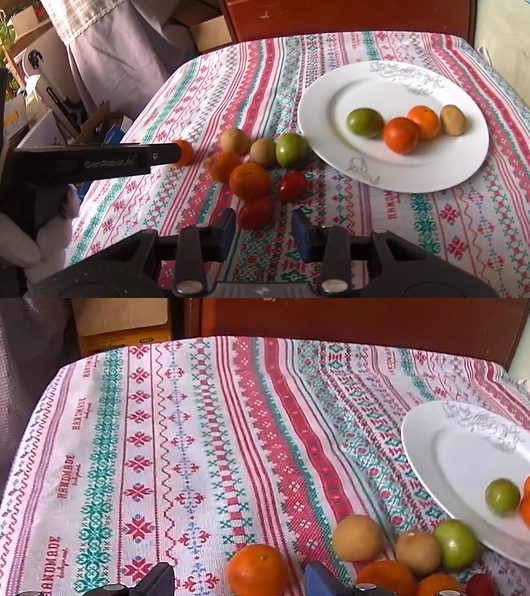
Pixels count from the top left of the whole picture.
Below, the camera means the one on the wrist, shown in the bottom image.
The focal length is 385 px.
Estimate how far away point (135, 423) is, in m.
0.29
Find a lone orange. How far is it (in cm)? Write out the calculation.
Location: (257, 573)
Endpoints: (236, 553), (279, 595)
Size in pixels = sqrt((279 - 236)^2 + (595 - 553)^2) = 60 px
Real size: about 3.0 cm
Depth = focal length * real size / size in pixels = 385 * 3.0 / 60 = 19.2 cm
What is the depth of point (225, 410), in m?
0.31
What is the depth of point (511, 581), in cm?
20.1
